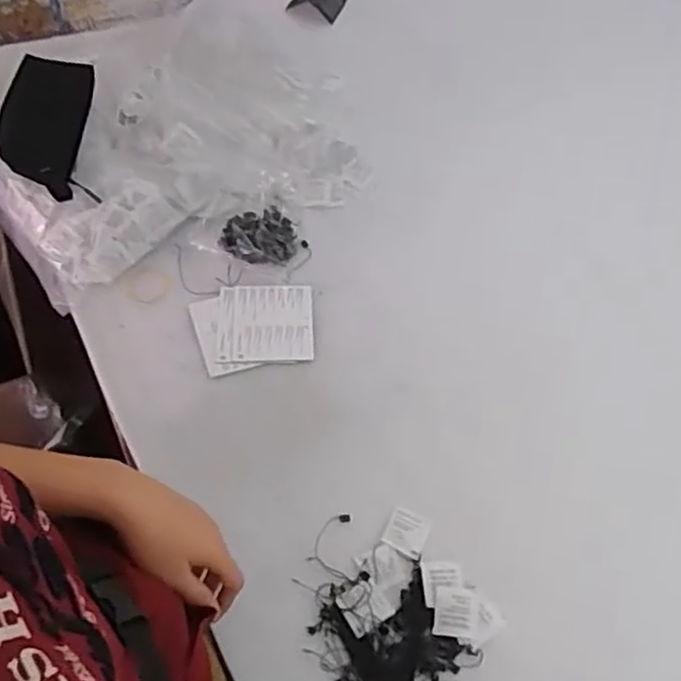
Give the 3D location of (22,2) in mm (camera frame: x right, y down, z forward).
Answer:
(-493, -523, 1086)

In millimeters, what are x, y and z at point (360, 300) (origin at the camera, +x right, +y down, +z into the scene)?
(24, -47, 821)

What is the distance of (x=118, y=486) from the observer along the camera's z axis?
1.629 ft

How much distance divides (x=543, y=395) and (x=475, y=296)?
5.35 inches

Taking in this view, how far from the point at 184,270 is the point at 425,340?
0.971 feet

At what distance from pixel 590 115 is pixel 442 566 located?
27.54 inches

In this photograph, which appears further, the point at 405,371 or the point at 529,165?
the point at 529,165

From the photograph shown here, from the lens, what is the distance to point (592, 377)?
0.77m

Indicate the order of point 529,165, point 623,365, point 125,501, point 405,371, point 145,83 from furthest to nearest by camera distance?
1. point 529,165
2. point 145,83
3. point 405,371
4. point 623,365
5. point 125,501

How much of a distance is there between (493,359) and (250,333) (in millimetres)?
278

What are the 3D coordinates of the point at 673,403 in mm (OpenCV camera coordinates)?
(355, 67, 748)

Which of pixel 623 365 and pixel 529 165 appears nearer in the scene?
pixel 623 365

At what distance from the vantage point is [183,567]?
509 millimetres

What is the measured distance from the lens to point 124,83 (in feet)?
2.98

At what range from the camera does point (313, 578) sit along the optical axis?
25.87 inches

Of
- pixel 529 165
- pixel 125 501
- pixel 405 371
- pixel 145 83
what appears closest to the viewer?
pixel 125 501

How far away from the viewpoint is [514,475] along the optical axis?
0.81 metres

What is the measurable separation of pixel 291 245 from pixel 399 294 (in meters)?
0.14

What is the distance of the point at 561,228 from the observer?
106.1 cm

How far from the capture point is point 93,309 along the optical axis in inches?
31.53

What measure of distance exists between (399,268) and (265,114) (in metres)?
0.27

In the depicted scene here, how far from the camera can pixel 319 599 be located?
648 mm
